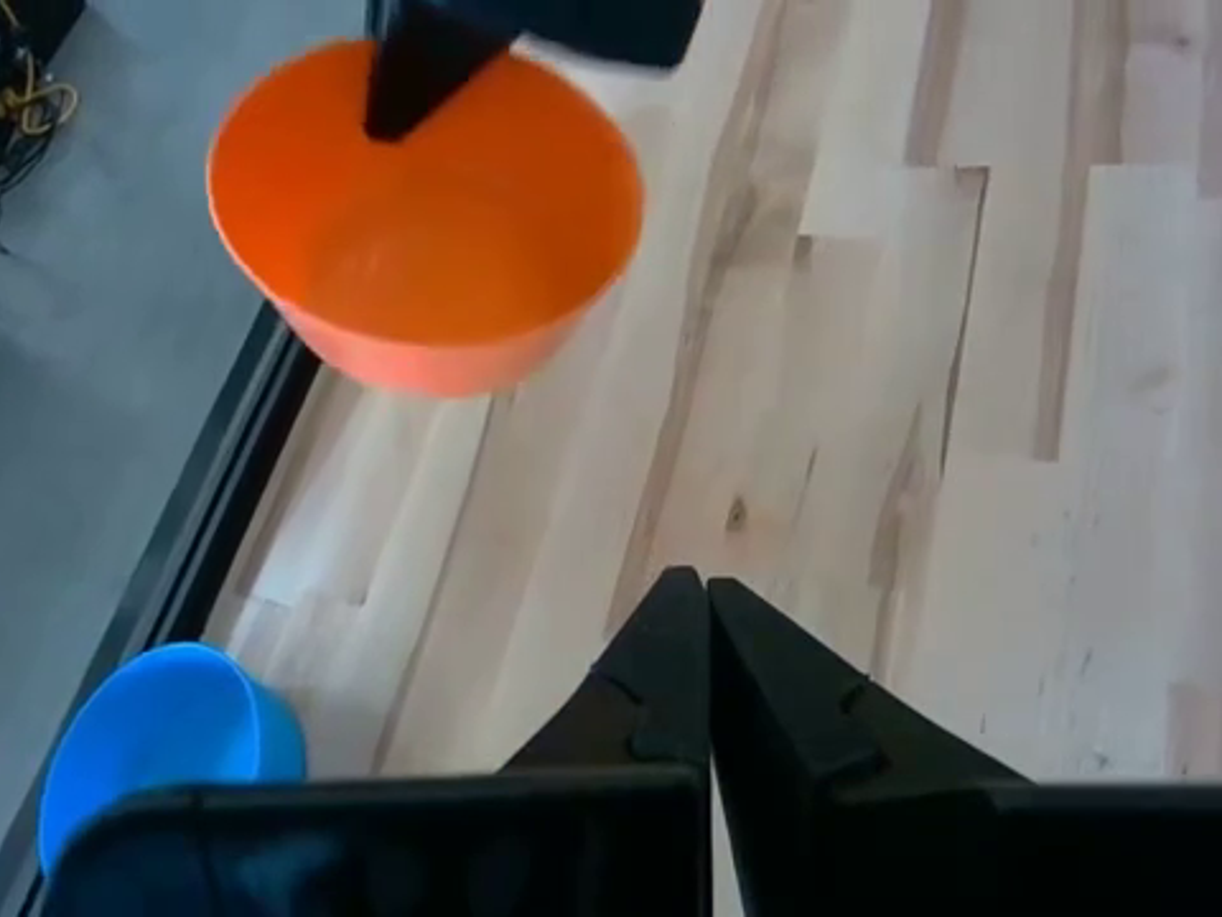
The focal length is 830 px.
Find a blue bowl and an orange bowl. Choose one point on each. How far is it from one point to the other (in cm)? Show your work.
Blue bowl: at (182, 724), depth ≈ 41.0 cm
Orange bowl: at (431, 245), depth ≈ 27.7 cm
Gap across the image ≈ 25.8 cm
Depth gap = 41.0 - 27.7 = 13.3 cm
Straight-line distance = √(gap across the image² + depth gap²) = √(25.8² + 13.3²) = 29.0 cm
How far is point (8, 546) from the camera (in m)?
1.944
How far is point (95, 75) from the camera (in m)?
2.723
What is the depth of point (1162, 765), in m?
0.285
